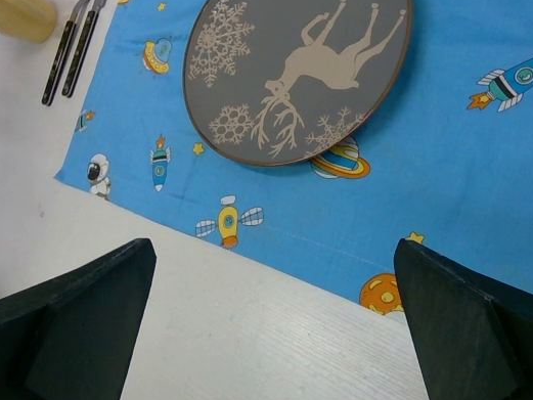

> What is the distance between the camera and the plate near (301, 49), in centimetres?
33.8 centimeters
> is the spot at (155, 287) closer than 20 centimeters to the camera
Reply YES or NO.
NO
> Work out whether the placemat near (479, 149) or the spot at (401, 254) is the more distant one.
the placemat near (479, 149)
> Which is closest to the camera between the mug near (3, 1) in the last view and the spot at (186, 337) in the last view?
the spot at (186, 337) in the last view
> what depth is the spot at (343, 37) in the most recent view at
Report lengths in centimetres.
31.8 centimeters
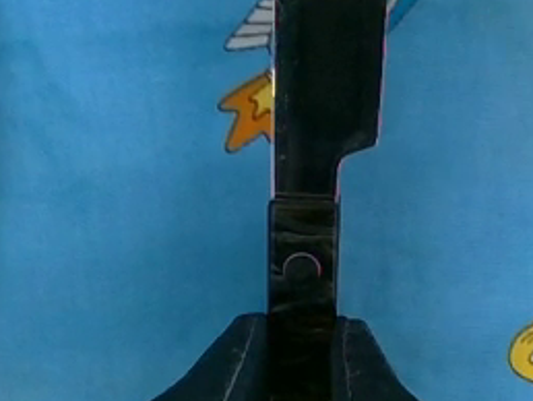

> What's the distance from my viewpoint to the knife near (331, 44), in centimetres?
12.1 centimeters
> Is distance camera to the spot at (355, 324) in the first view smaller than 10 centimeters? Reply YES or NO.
NO
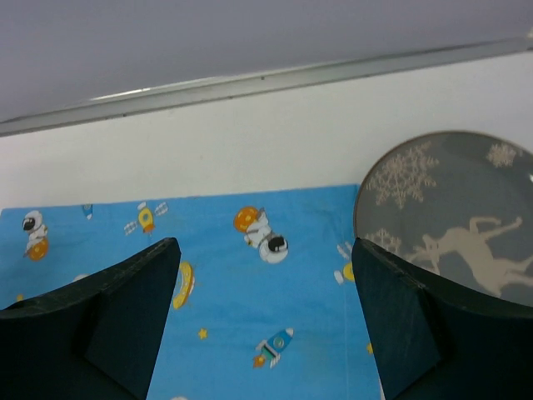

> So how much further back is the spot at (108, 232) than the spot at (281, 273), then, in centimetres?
7.4 centimeters
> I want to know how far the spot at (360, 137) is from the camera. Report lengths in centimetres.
41.7 centimeters
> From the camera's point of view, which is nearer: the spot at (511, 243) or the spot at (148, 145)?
the spot at (511, 243)
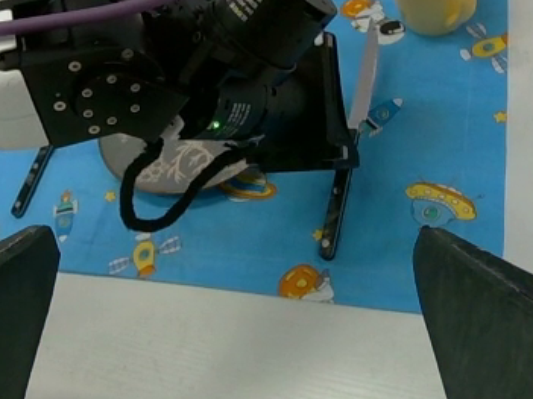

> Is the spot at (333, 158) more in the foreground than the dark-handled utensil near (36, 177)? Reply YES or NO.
YES
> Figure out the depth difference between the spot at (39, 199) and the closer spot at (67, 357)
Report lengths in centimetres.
10.1 centimeters
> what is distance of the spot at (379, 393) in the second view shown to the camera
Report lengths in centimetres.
10.1 centimeters
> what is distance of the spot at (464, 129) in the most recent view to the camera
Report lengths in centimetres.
50.6 centimeters
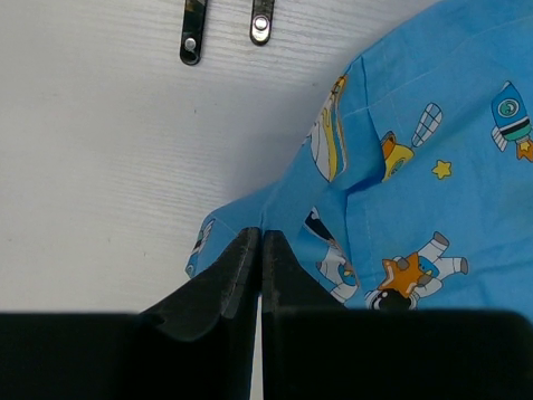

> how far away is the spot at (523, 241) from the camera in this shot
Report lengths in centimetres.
28.7 centimeters
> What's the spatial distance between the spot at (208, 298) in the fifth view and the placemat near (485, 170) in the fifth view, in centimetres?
24.4 centimeters
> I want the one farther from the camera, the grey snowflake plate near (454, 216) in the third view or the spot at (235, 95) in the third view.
the spot at (235, 95) in the third view
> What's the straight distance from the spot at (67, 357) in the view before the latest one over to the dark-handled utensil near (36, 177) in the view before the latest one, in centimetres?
20.5 centimeters
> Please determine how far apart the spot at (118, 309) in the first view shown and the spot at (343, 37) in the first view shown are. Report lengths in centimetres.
27.8 centimeters
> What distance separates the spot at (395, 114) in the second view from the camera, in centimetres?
15.4 centimeters
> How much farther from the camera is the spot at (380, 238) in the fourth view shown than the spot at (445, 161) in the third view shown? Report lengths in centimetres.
10.8 centimeters
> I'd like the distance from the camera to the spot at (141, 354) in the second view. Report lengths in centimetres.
15.6 centimeters
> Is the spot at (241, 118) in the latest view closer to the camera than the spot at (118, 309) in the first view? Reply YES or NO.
NO
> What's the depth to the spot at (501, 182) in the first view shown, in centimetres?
25.3 centimeters
